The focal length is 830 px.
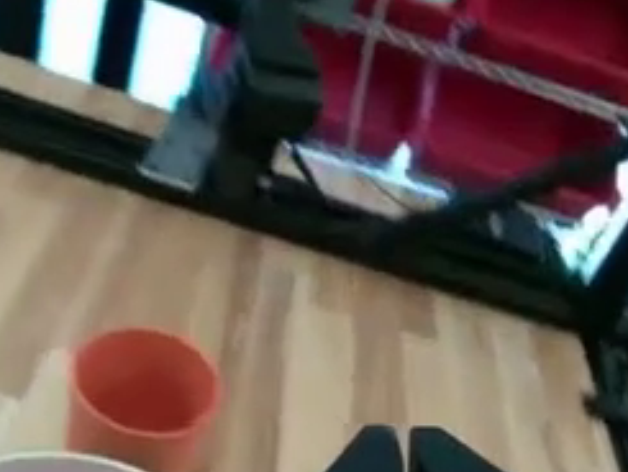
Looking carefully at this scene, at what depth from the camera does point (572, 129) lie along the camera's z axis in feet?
7.762

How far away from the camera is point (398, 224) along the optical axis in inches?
31.48

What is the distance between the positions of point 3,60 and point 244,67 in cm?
34.9

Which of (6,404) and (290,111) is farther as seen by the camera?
(290,111)

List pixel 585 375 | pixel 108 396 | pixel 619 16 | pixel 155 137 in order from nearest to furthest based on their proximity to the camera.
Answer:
1. pixel 108 396
2. pixel 585 375
3. pixel 155 137
4. pixel 619 16

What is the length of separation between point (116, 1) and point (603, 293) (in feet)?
2.261

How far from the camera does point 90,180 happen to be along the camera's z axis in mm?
765

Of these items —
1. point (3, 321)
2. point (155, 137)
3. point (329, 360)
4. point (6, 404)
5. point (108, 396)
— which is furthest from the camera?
point (155, 137)

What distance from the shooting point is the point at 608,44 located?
2346mm

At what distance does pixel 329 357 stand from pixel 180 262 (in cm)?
15.1

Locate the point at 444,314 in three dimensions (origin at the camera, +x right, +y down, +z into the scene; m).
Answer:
(0.122, 0.074, 0.777)

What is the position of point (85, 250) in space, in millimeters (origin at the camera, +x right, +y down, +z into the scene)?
(-186, 13, 679)

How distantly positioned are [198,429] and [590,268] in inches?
21.69

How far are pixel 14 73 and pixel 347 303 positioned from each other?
423 millimetres

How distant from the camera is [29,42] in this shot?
3.431ft

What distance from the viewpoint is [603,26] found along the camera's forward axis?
235.2 cm

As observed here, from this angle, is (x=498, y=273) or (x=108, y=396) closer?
(x=108, y=396)

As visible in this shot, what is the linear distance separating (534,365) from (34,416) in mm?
449

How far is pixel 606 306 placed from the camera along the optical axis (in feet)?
2.717

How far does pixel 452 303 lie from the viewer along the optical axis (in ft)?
2.618

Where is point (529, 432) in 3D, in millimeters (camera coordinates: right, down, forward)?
(178, 162, 673)

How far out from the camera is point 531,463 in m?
0.640

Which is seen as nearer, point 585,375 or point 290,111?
point 290,111
